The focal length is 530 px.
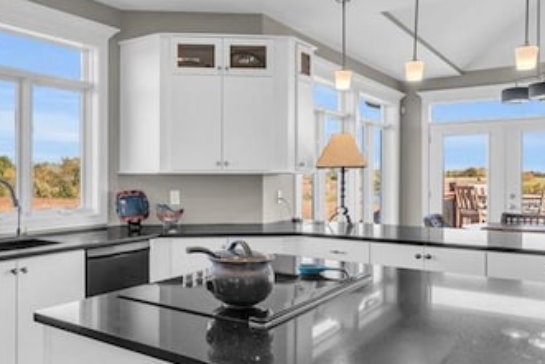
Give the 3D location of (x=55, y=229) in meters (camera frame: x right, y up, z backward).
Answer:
(-1.59, -0.35, -3.64)

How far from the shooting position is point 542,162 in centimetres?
756

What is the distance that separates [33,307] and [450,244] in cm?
252

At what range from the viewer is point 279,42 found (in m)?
4.39

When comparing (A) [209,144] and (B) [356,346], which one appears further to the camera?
(A) [209,144]

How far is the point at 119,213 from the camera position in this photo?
13.0 feet

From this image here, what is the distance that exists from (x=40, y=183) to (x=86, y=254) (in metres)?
0.86

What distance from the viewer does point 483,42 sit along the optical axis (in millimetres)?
7211

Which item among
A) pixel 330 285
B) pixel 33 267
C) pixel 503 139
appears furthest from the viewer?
pixel 503 139

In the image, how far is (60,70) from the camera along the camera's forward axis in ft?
12.4

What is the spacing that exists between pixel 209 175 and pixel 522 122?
4901mm

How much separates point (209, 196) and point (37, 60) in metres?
1.80

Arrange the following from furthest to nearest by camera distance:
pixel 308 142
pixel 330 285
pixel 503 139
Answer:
pixel 503 139
pixel 308 142
pixel 330 285

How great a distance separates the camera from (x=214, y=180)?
14.9 ft

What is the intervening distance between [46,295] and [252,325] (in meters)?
1.82

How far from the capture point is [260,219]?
4.63m

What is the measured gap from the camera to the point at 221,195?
4.57m

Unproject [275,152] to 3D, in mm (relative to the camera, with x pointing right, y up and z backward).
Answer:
(3, 241, -4376)

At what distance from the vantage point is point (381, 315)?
5.65 ft

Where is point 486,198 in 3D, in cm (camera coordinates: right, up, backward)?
(282, -22, -788)

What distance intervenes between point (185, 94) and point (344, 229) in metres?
1.63

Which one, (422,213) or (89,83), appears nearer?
(89,83)

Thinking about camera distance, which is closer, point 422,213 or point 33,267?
point 33,267
